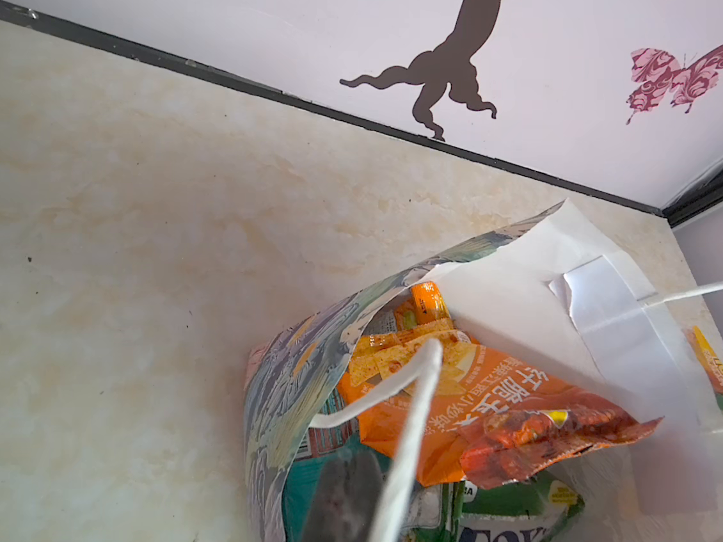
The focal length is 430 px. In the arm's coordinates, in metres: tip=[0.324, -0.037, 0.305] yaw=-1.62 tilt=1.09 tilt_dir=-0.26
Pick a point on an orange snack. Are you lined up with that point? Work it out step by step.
Orange snack: pixel (489, 406)
Going straight down, the gripper lands at: (198, 530)
Offset right in the image ≈ 0.111 m
Offset up in the image ≈ 0.044 m
Image right, in the arm's axes = (cos(yaw), sin(yaw)) = (cos(-1.62), sin(-1.62)) = (-0.049, -0.999)
Image up, in the arm's axes = (-sin(yaw), cos(yaw)) = (0.999, -0.049)
Move = offset right × image right + offset up × image up = 0.111 × (-0.049, -0.999) + 0.044 × (0.999, -0.049) = (0.039, -0.113) m
Goal = tip + move = (0.324, -0.037) + (0.039, -0.113) = (0.363, -0.150) m
Length of the move = √(0.039² + (-0.113)²) = 0.120 m
Lined up (within 0.02 m)? 0.120 ≥ 0.02, so no
